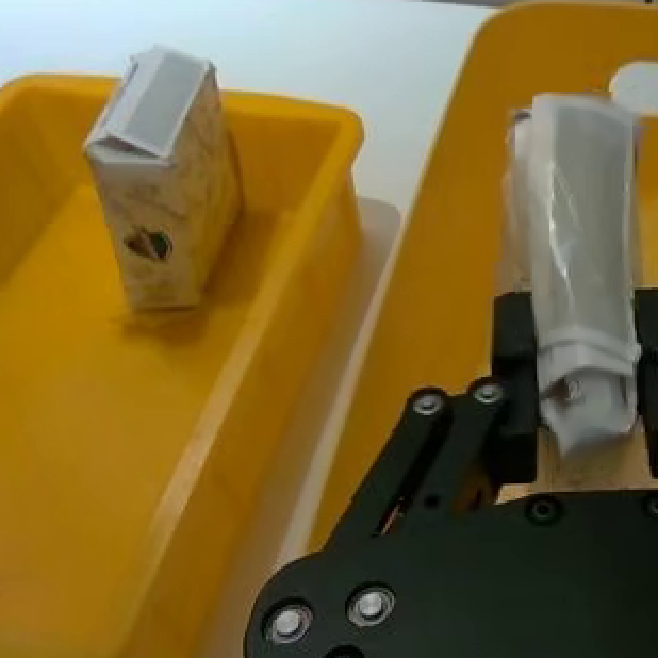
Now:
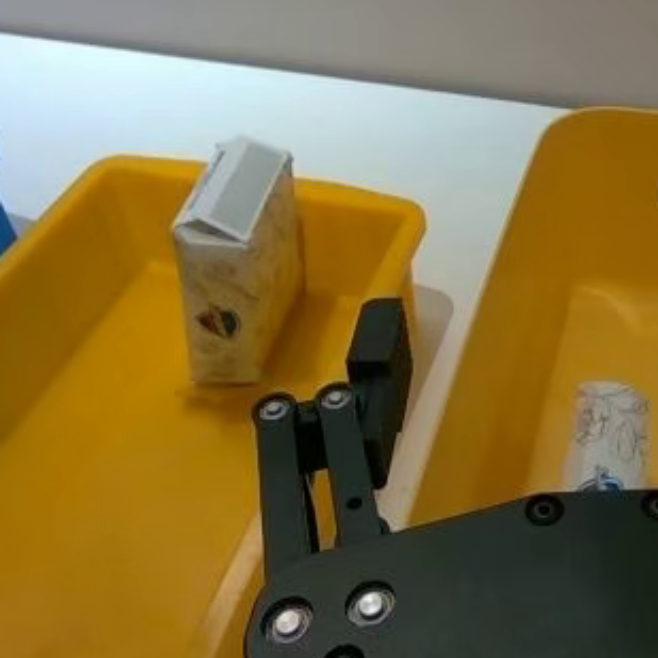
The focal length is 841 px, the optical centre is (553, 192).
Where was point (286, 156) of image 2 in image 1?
[207, 66]
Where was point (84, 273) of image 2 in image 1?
[3, 201]
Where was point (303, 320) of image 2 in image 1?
[242, 239]
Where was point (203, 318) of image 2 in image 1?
[131, 241]
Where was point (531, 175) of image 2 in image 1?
[466, 75]
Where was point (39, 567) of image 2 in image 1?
out of view
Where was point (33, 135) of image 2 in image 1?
out of view
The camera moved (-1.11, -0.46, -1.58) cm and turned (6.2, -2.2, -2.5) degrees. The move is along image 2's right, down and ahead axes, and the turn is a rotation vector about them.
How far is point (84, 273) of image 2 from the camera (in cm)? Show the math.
Match in image 1: (3, 201)
Lens distortion: too large to triangulate
Depth by eye ≈ 41.6 cm
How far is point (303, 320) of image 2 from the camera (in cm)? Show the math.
Match in image 1: (242, 239)
Lens distortion: small
With the camera's turn undone = (242, 239) rotated by (-6.2, 2.2, 2.5) degrees = (271, 317)
Shift in x = 271 − 303 = -32 px
Pixels from centre = 271 − 553 = -282 px
Depth = (focal length × move right − pixels from centre × move ahead) ÷ shift = (841 × (-1.11) − (-282) × (-1.58)) ÷ (-32) = (-933.51 − 445.56) ÷ (-32) = -1379.07 ÷ (-32) = 43.1 cm
